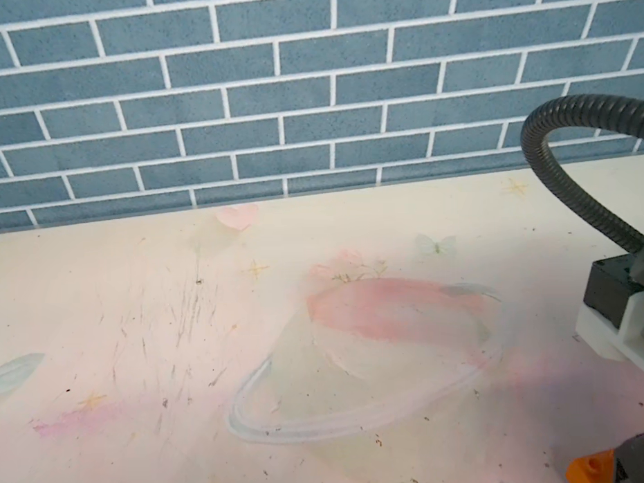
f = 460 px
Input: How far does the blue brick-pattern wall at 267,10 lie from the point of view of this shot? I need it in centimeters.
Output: 46.4 cm
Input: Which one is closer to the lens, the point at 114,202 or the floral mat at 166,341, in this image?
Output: the floral mat at 166,341
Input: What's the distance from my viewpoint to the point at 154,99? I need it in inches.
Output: 19.7 in
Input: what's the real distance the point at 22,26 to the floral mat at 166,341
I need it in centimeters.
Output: 32.8 cm
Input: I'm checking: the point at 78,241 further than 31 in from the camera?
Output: nope
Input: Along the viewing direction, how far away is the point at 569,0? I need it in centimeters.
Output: 51.0 cm
